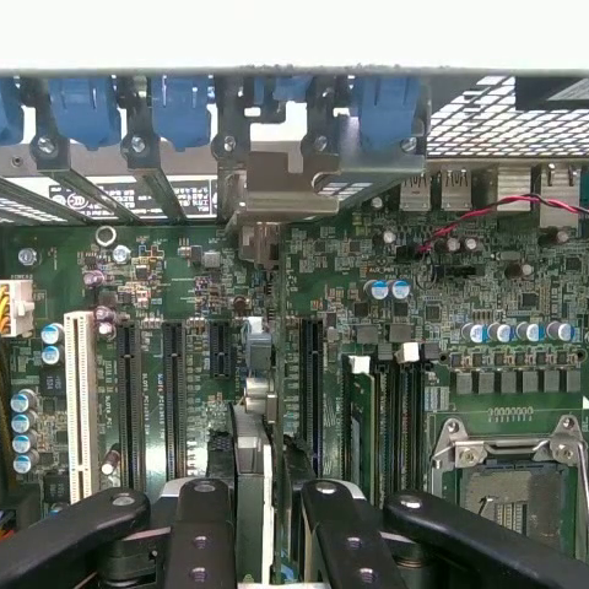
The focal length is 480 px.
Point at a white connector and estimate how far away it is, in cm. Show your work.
Position in the image: (20, 307)
Edge pixels: (9, 280), (9, 336)
Apparent span = 336 − 280 = 56 px
Physical span ≈ 2.3 cm
Depth = focal length × physical span / apparent span = 480 × 2.3 / 56 = 19.7 cm
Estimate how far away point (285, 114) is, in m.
0.11
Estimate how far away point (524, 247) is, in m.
0.22
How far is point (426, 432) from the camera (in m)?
0.22
